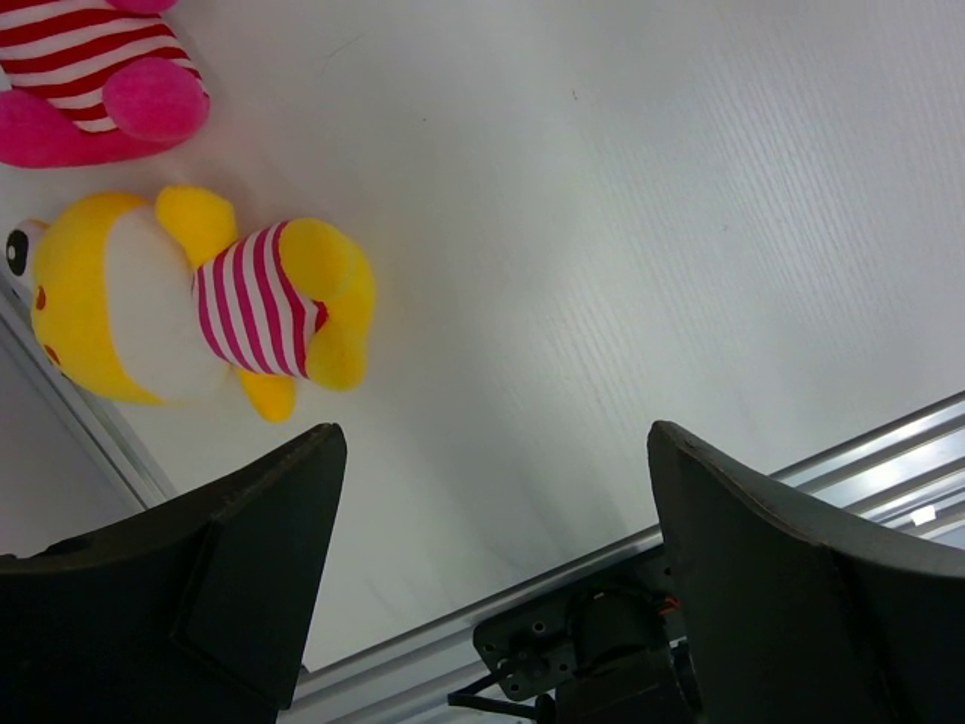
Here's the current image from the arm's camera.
The gap between the jaw tips and the red-and-white striped shirt at 260,325 is about 198 mm.
The Euclidean distance from the gripper fingertips to the yellow toy is 227 mm.
I need to move sideways to line up with the pink doll, and the move is 175 mm to the left.
In the gripper's forward direction, the gap from the tips to the pink doll measures 180 mm.
